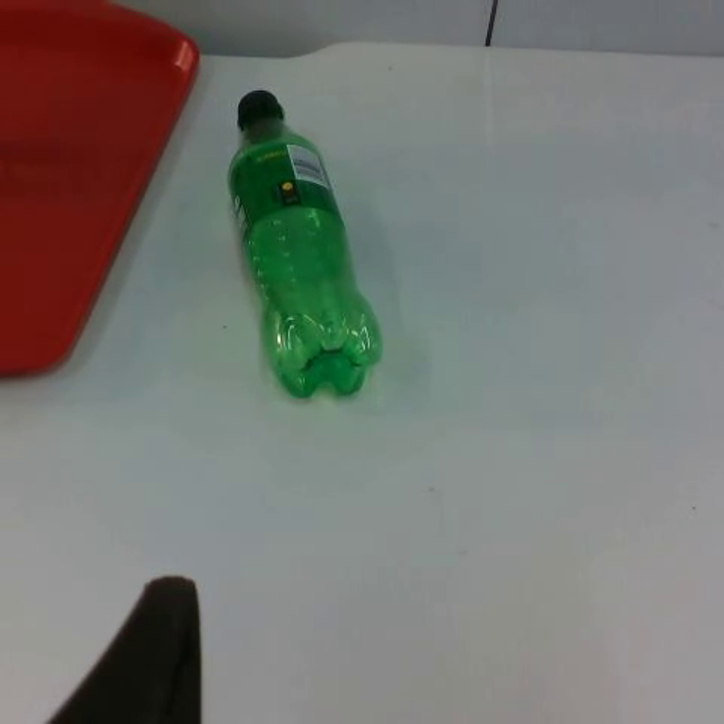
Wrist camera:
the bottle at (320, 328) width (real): 5.6cm.
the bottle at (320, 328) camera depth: 46.6cm.
